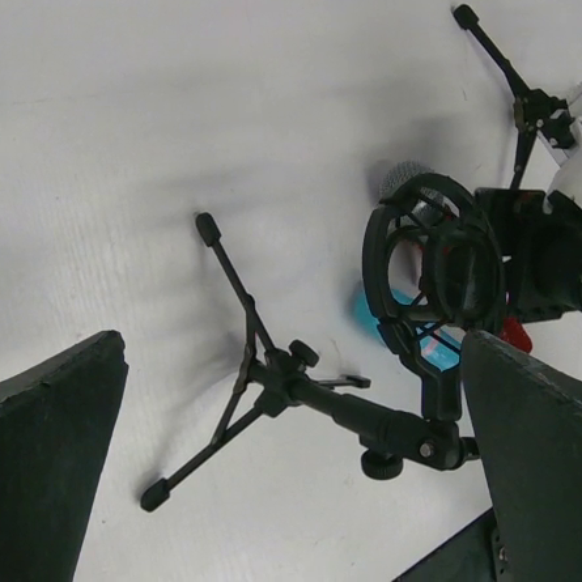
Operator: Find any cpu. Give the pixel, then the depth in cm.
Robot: The camera can't see the cpu from here.
